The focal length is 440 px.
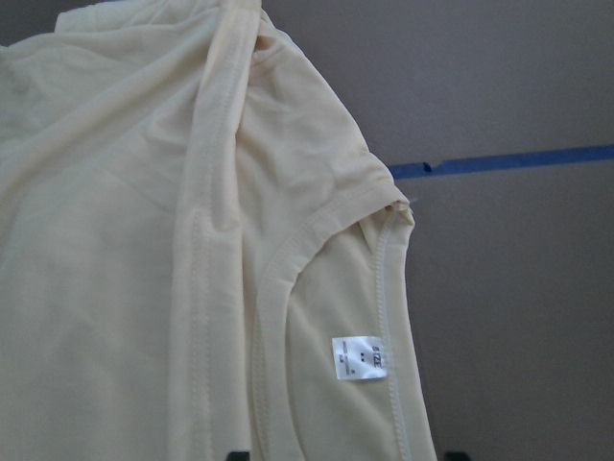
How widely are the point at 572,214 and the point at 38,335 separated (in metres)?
0.292

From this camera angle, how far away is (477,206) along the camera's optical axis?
0.257 metres

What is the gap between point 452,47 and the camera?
306 millimetres

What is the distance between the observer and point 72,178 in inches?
10.37

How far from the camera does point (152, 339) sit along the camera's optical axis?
22.6cm

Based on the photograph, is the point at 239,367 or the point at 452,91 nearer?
the point at 239,367

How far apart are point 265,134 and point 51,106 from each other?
5.80 inches

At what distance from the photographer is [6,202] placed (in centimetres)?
26.4

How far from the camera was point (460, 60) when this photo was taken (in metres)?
0.301

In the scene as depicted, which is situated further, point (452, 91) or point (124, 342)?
point (452, 91)

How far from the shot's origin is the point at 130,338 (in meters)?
0.225

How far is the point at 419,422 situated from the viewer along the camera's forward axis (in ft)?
0.685

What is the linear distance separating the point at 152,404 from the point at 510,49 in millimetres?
310

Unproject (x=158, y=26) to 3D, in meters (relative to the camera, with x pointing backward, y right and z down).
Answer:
(-0.312, -0.105, -0.143)

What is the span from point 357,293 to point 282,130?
116 millimetres

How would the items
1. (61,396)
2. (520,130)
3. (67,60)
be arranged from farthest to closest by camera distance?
(67,60) > (520,130) > (61,396)

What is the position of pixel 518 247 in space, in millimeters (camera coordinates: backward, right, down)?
(-245, 116, 10)

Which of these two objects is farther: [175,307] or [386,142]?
[386,142]

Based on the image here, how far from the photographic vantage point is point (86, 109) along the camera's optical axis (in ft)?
0.916

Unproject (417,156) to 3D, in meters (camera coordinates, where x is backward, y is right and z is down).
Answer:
(-0.274, 0.068, -0.045)

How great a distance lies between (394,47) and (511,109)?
90 millimetres

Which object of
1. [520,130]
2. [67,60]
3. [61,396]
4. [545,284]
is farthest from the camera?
[67,60]

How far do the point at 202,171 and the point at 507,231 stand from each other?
0.588ft
